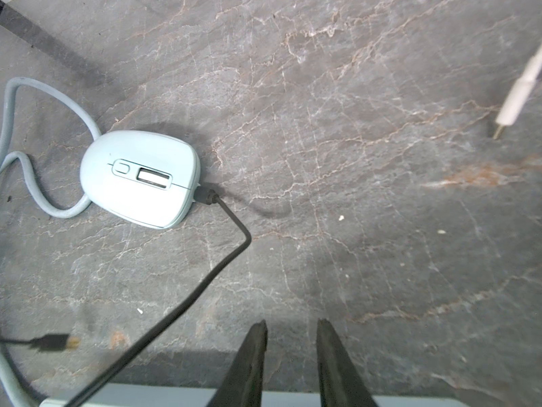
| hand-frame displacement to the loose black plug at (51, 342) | 193 millimetres left, then 87 millimetres down, then 52 millimetres forward. |
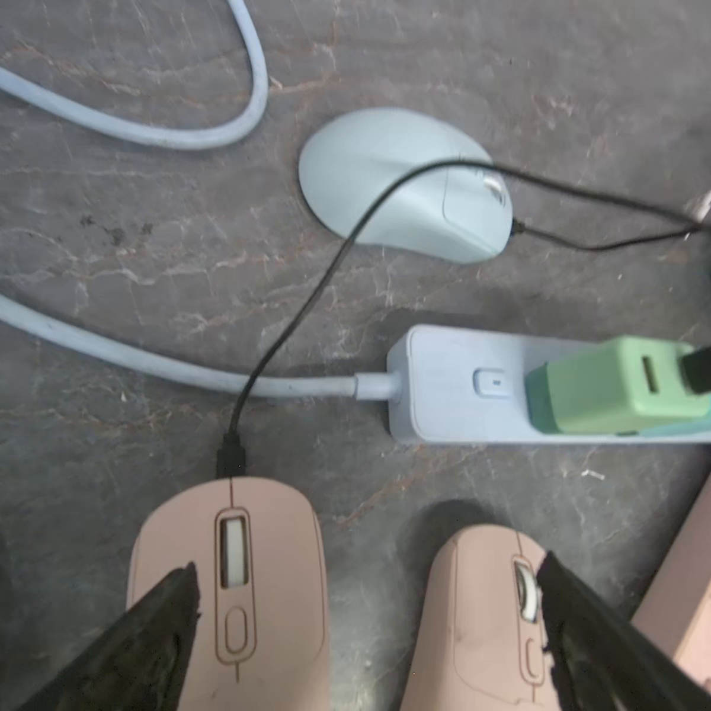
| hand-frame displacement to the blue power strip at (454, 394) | 35 millimetres right, then 3 millimetres up, then 74 millimetres forward. |
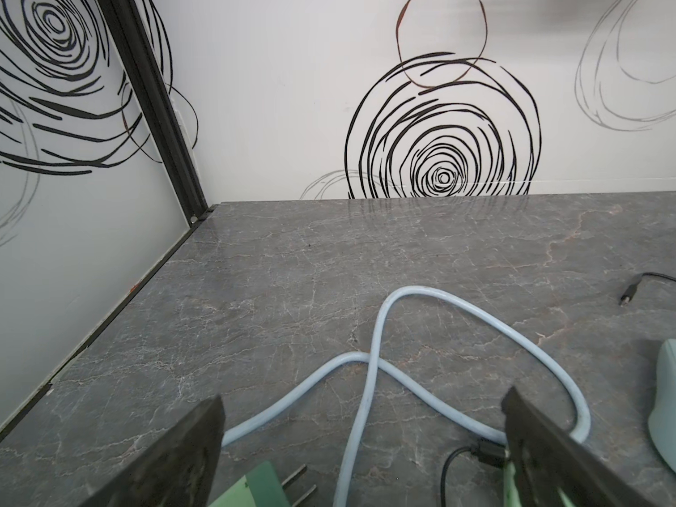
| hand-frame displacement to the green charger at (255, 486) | 57 millimetres left, then 96 millimetres down, then 27 millimetres forward. |
